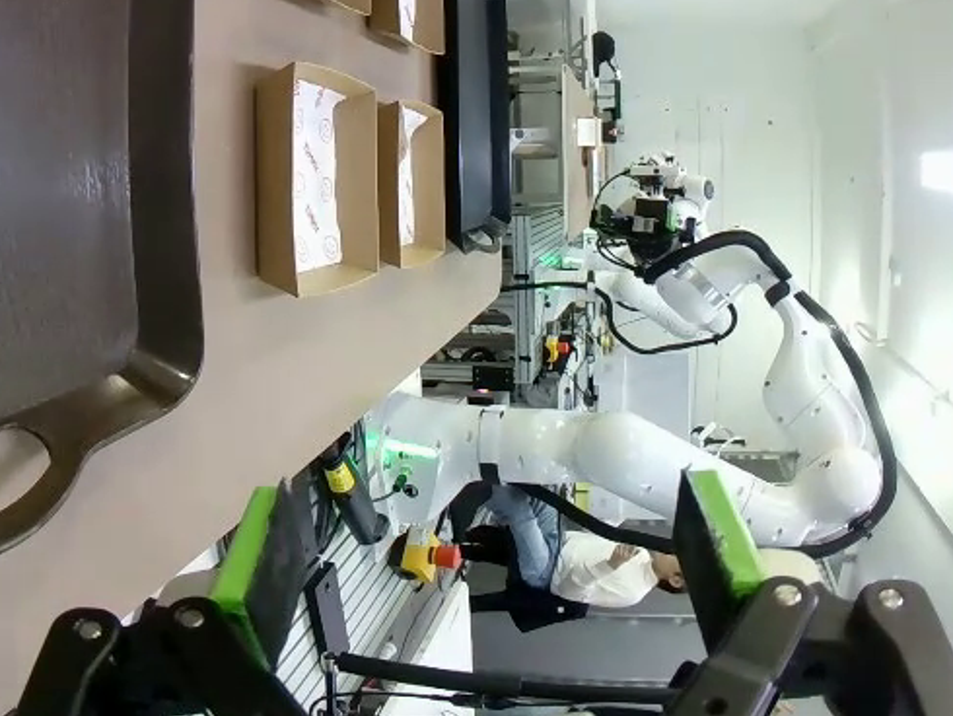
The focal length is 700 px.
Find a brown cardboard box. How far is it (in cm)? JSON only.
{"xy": [275, 92], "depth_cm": 40.9}
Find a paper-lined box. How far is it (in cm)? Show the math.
Pixel: (317, 222)
Edge pixels: (314, 64), (318, 292)
Size in the image = √((318 − 314)² + (292 − 64)²) = 228 px
Actual size ≈ 15.7 cm
Distance from the camera = focal length × actual size / size in the image = 700 × 15.7 / 228 = 48.2 cm
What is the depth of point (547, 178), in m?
2.885
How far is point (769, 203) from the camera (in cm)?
468.6
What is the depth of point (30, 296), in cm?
23.8
